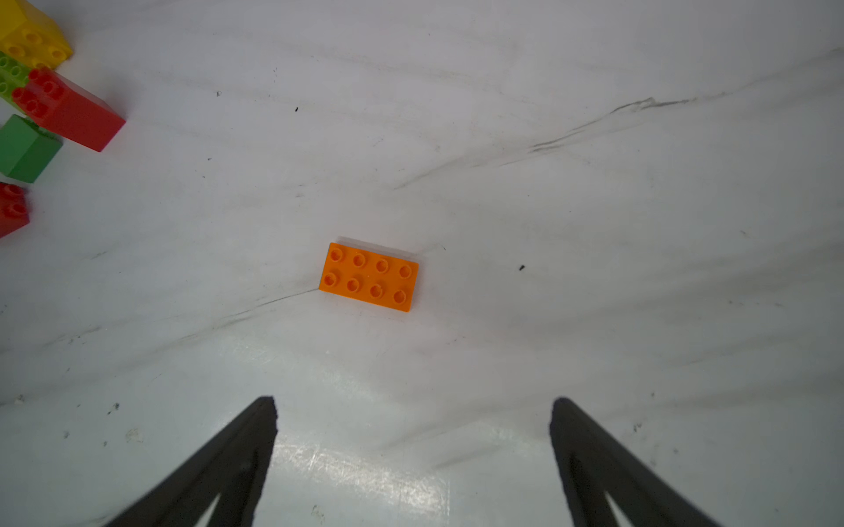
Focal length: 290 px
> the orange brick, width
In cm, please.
3.1 centimeters.
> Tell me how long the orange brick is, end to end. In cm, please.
6.3 centimeters.
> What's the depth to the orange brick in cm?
20.2 centimeters.
